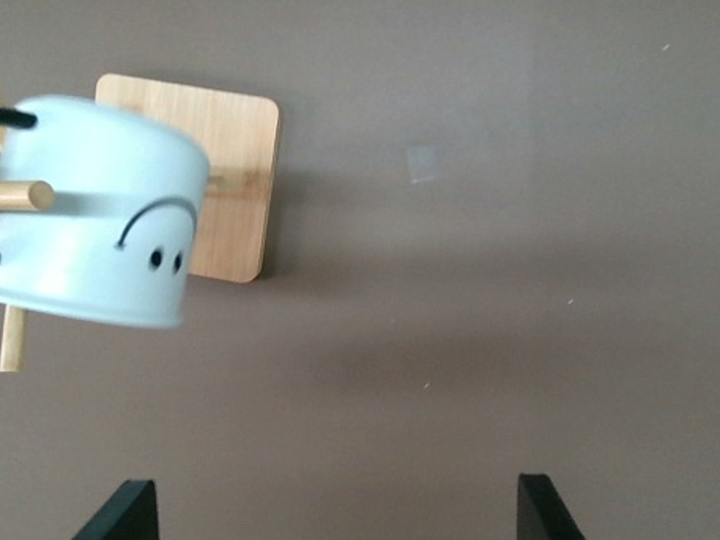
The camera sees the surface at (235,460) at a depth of 57.8 cm.
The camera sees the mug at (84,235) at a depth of 25.0 cm.
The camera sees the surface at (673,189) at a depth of 49.6 cm.
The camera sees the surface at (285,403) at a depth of 56.4 cm.
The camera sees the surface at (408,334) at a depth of 54.0 cm.
